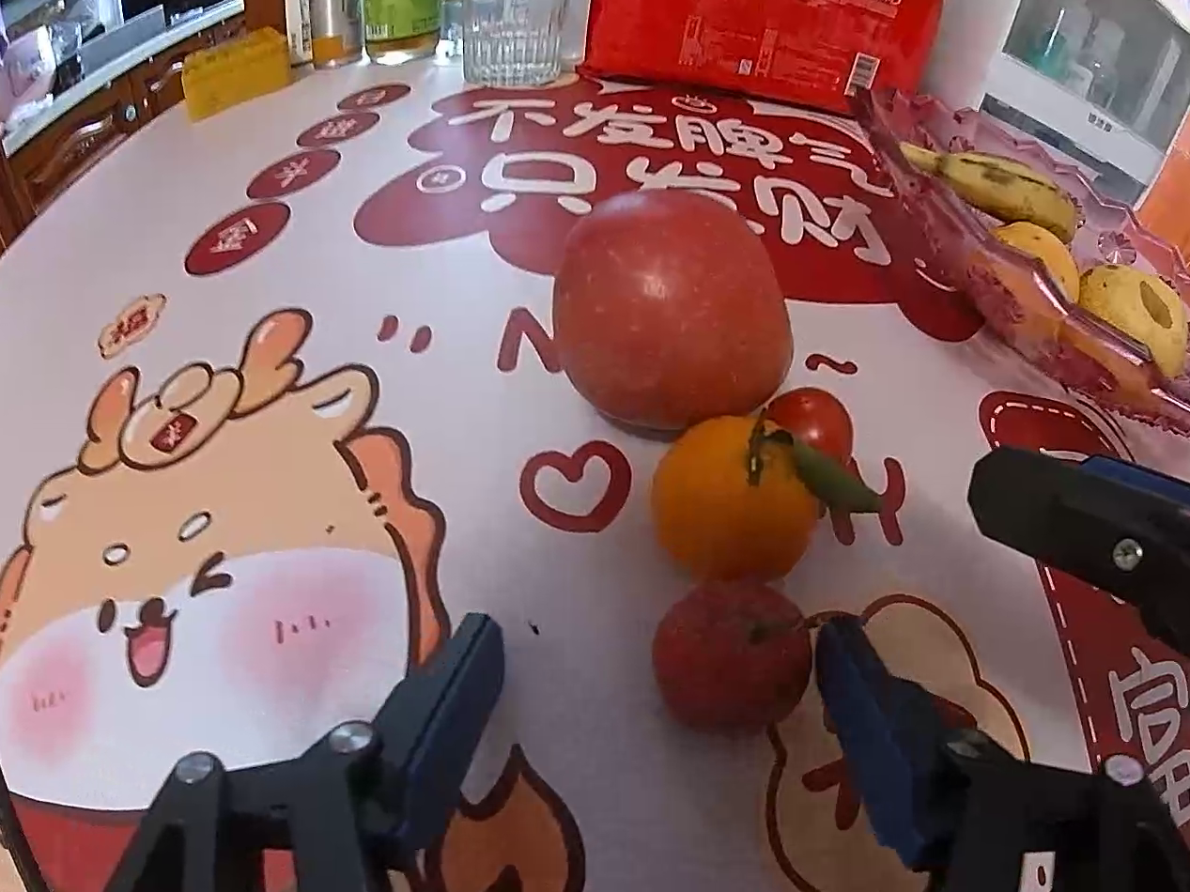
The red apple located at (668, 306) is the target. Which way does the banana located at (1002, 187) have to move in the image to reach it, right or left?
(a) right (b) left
b
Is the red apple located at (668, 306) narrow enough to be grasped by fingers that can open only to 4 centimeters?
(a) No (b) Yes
a
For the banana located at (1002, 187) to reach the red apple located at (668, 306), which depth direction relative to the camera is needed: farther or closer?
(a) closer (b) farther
a
